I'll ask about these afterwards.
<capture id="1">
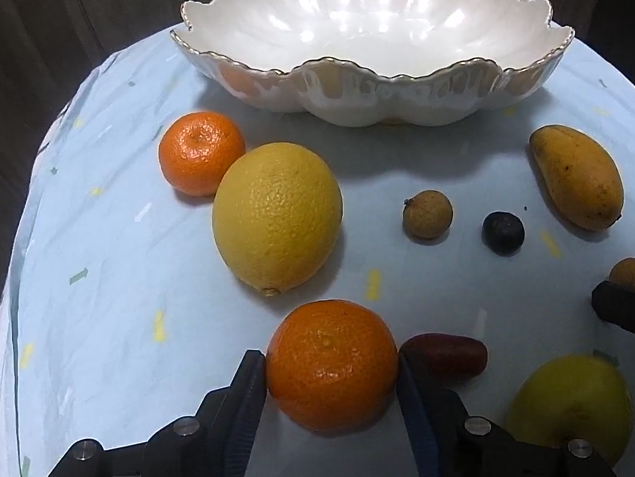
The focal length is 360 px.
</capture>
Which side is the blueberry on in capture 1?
right
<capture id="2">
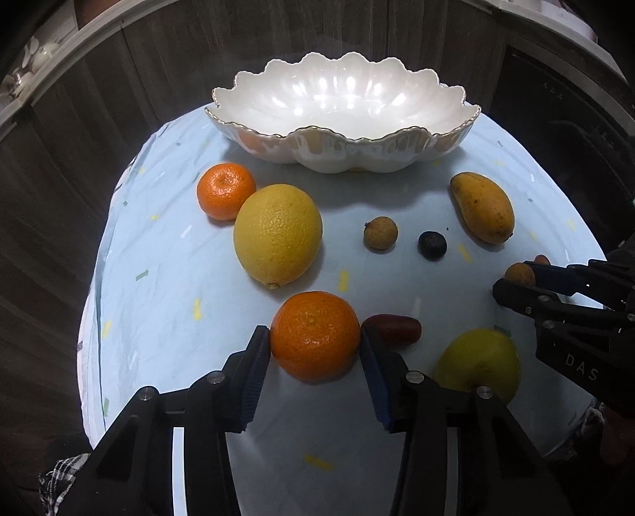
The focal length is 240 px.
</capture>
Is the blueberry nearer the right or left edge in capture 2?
right
